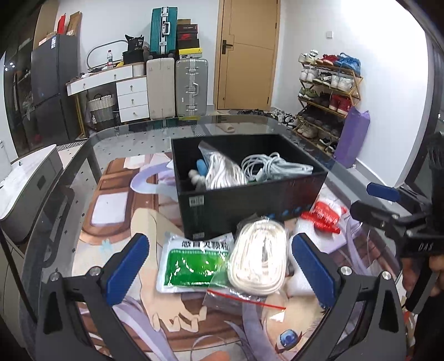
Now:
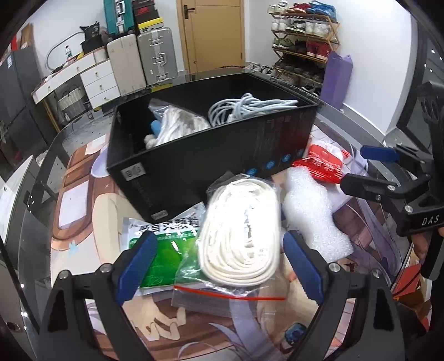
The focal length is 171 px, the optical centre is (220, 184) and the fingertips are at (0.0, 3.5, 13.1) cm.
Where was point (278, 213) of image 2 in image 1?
[286, 248]
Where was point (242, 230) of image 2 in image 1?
[261, 255]
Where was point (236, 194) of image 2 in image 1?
[259, 231]
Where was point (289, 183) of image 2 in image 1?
[297, 228]
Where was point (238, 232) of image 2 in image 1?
[258, 256]
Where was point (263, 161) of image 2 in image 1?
[281, 209]
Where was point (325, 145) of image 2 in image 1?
[328, 202]
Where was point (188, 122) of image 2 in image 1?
[229, 169]
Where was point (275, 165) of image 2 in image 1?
[289, 213]
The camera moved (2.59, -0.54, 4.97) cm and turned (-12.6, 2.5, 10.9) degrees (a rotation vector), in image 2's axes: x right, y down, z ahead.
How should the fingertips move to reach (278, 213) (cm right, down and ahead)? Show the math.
Same point in image 1: (286, 248)
Lens distortion: too large to triangulate
Estimated depth: about 12.4 cm
Right of the camera: about 4.4 cm
Down from the camera: about 2.2 cm
Offset = (right, down, depth) - fingertips = (4.4, 2.2, 12.4) - (0.0, 3.5, 13.1) = (4.4, -1.3, -0.7) cm
Between the fingers? maybe
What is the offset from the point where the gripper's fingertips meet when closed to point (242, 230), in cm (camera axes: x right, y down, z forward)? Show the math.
Same point in image 1: (261, 255)
Lens distortion: too large to triangulate
Estimated depth: about 11.2 cm
Right of the camera = (x - centre x) * depth / focal length = (242 - 220) * 11.2 / 171 = 1.4 cm
Down from the camera = (y - centre y) * depth / focal length = (230 - 184) * 11.2 / 171 = 3.0 cm
Offset = (right, down, depth) - fingertips = (1.4, 3.0, 11.2) - (0.0, 3.5, 13.1) = (1.4, -0.5, -1.9) cm
Between the fingers? yes
